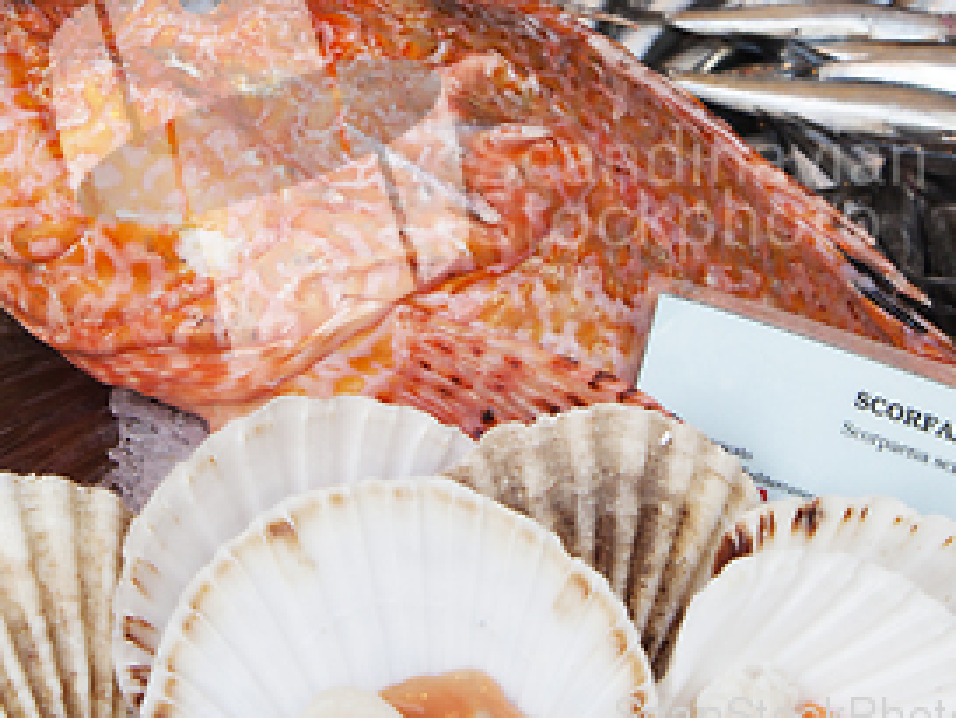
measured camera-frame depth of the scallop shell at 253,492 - 14 inches
